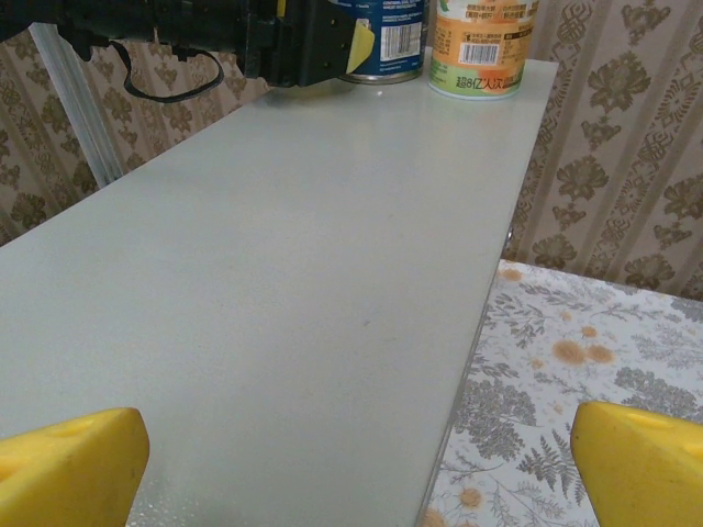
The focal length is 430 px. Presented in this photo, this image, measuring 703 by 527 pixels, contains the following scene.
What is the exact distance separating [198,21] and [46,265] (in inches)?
7.55

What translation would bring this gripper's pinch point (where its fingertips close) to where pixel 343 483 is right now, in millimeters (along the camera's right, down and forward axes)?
(-4, 24, 22)

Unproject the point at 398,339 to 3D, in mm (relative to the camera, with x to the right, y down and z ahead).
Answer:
(16, 27, 154)

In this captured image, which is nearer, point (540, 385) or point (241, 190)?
point (241, 190)

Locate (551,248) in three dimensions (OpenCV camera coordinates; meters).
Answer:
(0.325, -0.024, 0.703)

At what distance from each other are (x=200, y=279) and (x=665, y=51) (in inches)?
23.15

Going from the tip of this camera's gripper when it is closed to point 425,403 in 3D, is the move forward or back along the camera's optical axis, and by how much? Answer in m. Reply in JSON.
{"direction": "forward", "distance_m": 0.041}

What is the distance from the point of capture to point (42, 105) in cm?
79.5

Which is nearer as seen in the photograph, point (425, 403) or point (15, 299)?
point (425, 403)

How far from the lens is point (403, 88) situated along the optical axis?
1.148 feet

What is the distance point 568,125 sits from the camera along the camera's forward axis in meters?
0.58

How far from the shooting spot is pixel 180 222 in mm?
209

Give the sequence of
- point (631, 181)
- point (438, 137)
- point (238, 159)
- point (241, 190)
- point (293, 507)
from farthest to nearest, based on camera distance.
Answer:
point (631, 181) → point (438, 137) → point (238, 159) → point (241, 190) → point (293, 507)

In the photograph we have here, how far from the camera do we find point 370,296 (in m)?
0.17

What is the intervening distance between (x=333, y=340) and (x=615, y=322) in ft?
2.00

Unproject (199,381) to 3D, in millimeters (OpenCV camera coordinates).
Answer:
(-51, 39, 140)

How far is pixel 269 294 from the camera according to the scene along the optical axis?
17.1cm

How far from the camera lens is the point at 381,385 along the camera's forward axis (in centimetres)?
13.9

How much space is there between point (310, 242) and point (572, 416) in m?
0.46

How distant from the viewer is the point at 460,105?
323 millimetres

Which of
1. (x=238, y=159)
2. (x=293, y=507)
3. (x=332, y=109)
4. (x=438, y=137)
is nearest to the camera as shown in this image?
(x=293, y=507)

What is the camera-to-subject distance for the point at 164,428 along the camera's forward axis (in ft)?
0.42

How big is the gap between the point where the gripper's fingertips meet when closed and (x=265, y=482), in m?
0.04

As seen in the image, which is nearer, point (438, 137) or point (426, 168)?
point (426, 168)

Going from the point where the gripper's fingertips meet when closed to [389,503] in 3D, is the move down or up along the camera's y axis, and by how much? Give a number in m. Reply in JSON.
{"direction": "down", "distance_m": 0.027}

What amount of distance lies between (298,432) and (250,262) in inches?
3.27

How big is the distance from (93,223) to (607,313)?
2.181 ft
